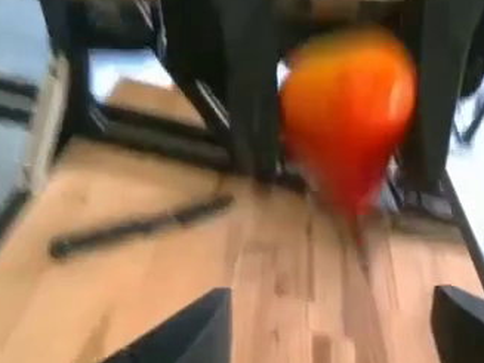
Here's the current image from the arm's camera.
**Question:** Is the black-handled knife seen at 76,242 positioned right of where the gripper is? Return JSON.
**Answer:** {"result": false}

**Question:** If the gripper were moved 200 millimeters forward, would its fingertips pass beyond the black-handled knife seen at 76,242? Return JSON.
**Answer:** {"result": false}

